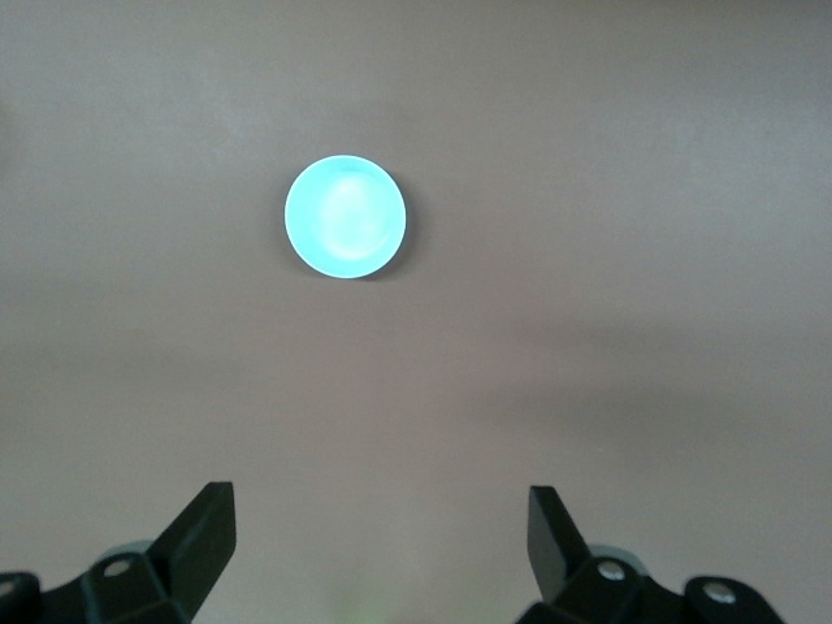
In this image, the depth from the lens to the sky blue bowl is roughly 53.5 centimeters.
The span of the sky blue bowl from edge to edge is 12.1 centimeters.
